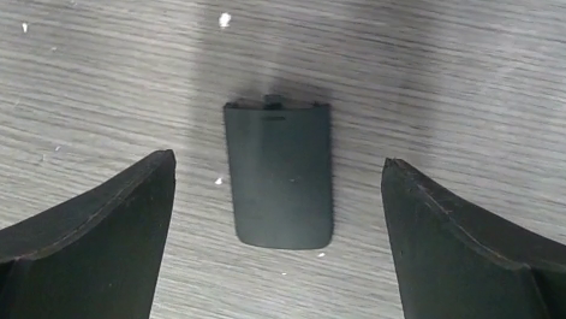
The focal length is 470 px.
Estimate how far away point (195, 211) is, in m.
0.189
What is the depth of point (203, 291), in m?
0.201
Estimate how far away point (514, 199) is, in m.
0.161
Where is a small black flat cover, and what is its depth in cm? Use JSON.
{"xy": [279, 173], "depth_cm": 17.1}
